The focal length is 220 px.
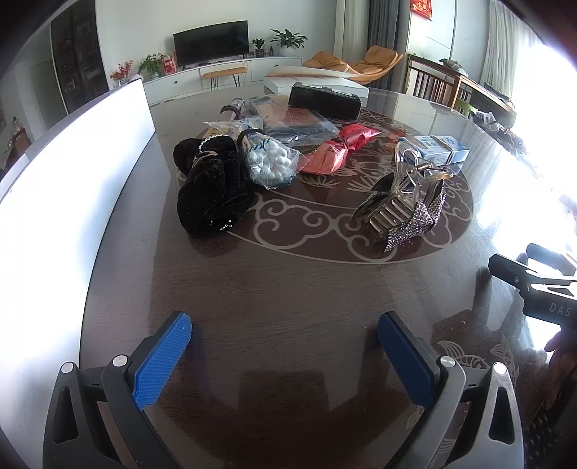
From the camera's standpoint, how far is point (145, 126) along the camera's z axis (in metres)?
0.241

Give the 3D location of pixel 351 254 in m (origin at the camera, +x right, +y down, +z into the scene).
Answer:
(0.045, 0.002, 0.141)

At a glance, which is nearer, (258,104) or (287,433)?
(287,433)

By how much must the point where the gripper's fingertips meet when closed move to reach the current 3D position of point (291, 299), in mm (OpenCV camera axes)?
(5, -7, -7)

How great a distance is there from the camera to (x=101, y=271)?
0.133 meters

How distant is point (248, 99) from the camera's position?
336 mm

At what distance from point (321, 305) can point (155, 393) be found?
95 mm

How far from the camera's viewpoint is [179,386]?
93 mm

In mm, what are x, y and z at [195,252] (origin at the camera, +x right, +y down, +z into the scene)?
(-59, 1, 142)

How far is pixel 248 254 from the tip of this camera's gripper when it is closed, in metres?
0.040

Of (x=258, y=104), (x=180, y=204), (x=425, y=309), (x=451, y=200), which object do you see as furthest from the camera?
(x=258, y=104)

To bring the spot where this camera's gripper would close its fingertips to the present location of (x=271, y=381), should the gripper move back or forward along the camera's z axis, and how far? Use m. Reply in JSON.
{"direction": "back", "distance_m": 0.033}

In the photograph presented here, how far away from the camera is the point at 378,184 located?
0.137 m

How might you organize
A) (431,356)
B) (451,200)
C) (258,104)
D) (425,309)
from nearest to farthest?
(431,356) → (425,309) → (451,200) → (258,104)

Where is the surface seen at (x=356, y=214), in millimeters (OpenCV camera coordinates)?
(53, -26, 153)

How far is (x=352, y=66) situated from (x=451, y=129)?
202.5 cm

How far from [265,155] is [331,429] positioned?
0.180 meters

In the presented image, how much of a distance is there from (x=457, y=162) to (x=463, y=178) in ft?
0.134

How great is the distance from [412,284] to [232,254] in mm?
119

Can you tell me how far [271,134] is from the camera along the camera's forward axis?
0.694ft

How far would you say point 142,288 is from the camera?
12.6 centimetres

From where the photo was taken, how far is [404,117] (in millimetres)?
323

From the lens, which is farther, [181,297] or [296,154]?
[296,154]

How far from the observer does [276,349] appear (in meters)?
0.107

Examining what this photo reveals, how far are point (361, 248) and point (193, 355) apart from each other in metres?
0.123

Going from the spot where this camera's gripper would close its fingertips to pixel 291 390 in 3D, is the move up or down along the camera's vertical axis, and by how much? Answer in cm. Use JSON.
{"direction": "down", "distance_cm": 3.4}
